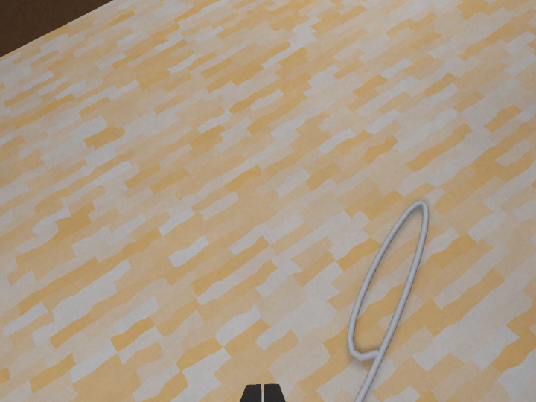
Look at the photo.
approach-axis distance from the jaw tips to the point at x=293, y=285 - 0.270 meters
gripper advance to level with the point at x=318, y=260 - 0.280 meters
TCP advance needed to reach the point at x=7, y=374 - 0.260 meters
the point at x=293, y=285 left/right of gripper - Right
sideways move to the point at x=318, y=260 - Right by 0.056 meters
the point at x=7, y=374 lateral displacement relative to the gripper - Left by 0.252 meters
